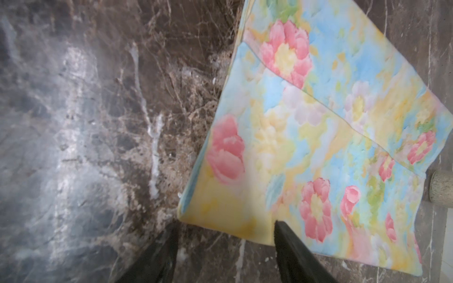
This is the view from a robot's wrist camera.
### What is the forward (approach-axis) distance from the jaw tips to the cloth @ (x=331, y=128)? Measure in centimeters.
6.5cm

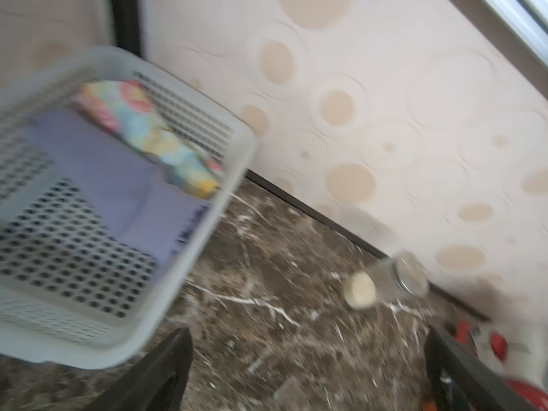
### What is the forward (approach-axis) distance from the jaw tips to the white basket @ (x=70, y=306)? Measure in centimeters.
14.1cm

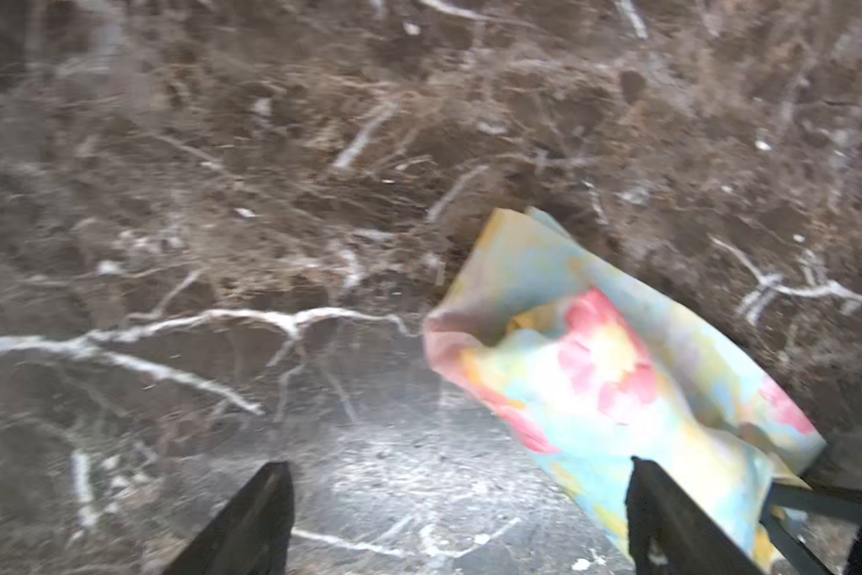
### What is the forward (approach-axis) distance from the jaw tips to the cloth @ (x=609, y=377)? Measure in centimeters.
6.2cm

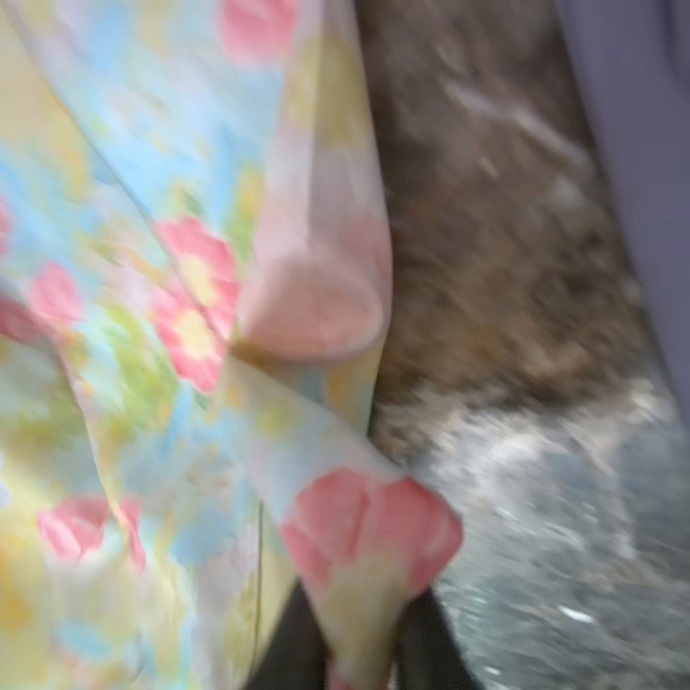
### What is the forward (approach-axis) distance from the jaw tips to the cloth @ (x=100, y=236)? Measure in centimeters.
7.3cm

